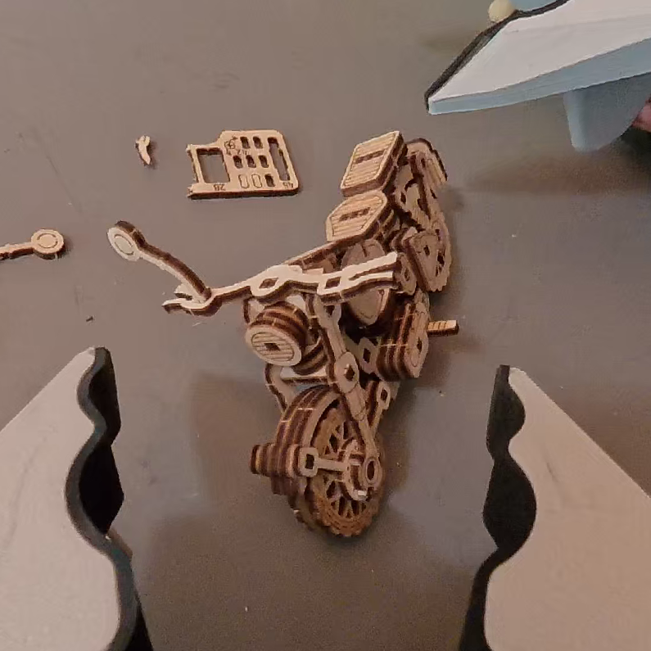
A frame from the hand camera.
Question: Need the closer of the small round-headed pin at (31, 245) and the surface at (141, 118) to the camera.
Answer: the small round-headed pin at (31, 245)

Question: Quick one: depth of the small slotted plate at (242, 165)?
Answer: 23.7 centimeters

Question: Using depth, how far is the surface at (173, 142) from the tiny chip at (144, 149)?
Answer: 1.4 centimeters

Question: How far is the surface at (525, 237) away from the small round-headed pin at (31, 245)?
Answer: 16.9 centimeters

Question: How far does the surface at (141, 118) sit from the small slotted plate at (242, 165)?
Answer: 3.9 centimeters

